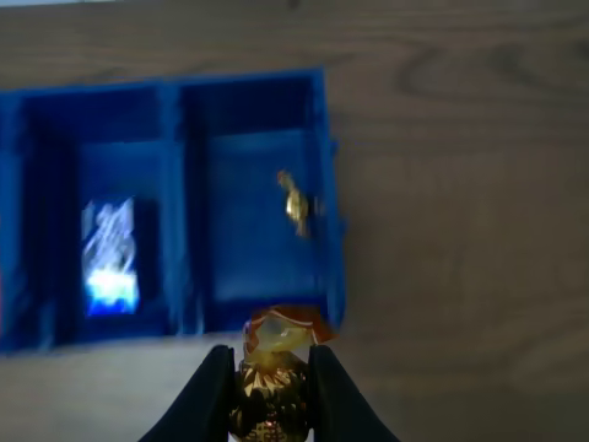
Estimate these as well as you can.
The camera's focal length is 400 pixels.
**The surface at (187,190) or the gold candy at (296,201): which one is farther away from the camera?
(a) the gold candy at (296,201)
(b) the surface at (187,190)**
(a) the gold candy at (296,201)

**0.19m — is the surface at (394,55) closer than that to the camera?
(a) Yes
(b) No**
(b) No

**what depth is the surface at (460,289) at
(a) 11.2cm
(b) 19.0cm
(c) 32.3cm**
(c) 32.3cm

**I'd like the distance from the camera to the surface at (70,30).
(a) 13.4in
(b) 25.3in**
(a) 13.4in

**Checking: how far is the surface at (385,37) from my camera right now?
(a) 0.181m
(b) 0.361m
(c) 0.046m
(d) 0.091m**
(b) 0.361m

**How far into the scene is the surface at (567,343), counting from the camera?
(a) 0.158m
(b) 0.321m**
(b) 0.321m

